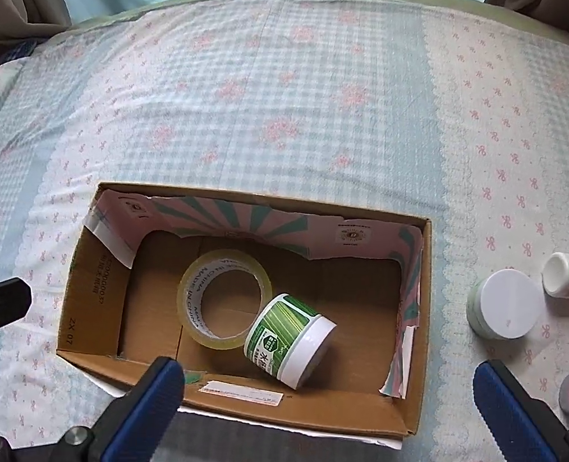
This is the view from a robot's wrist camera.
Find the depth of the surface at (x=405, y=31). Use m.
0.467m

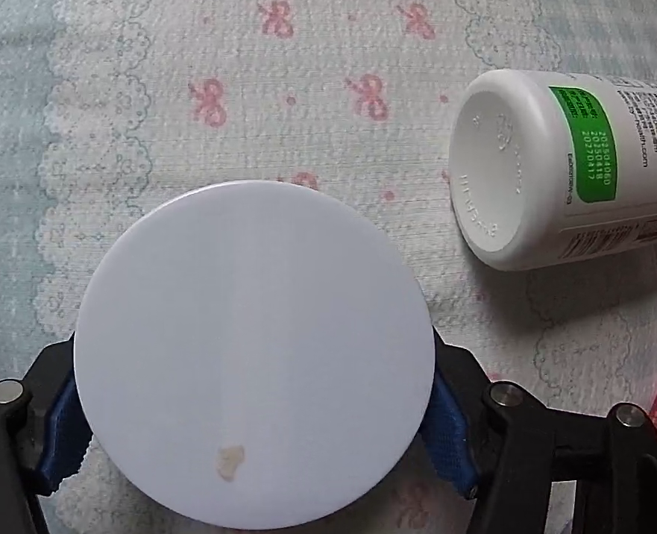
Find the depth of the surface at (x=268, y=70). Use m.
0.128m

